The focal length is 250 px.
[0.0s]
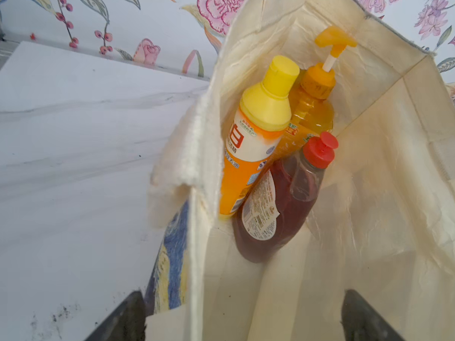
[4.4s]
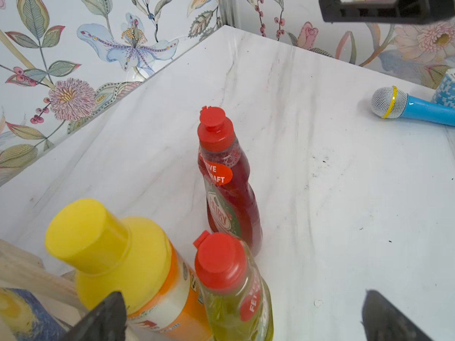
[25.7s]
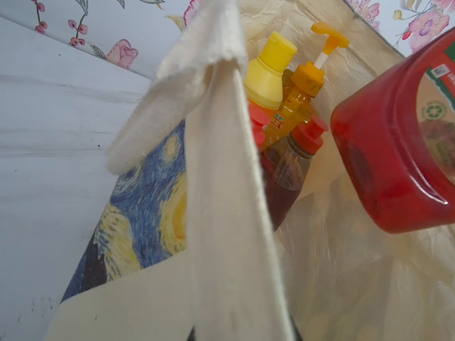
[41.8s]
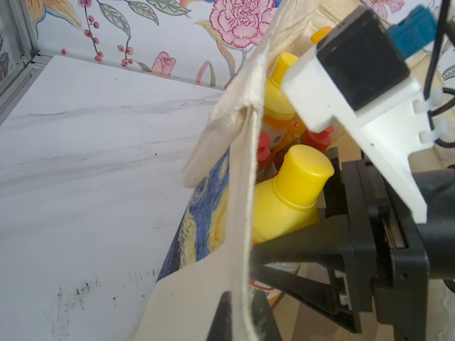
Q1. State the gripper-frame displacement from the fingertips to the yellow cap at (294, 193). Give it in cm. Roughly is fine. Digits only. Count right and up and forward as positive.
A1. 3, 1, 6

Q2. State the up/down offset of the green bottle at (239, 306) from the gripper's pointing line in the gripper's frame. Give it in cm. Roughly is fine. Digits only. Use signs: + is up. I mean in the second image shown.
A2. -5

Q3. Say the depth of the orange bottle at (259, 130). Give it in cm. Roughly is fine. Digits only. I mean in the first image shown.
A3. 24

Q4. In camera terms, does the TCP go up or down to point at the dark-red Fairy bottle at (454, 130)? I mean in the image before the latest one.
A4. up

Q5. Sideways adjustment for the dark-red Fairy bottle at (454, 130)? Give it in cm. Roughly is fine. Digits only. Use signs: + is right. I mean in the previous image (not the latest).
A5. 10

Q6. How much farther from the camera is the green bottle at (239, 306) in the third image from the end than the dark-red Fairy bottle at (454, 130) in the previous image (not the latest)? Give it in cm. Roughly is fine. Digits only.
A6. 4

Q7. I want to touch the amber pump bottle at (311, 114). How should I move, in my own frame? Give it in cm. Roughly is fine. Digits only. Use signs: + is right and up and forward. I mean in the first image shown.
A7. 7, 0, 21

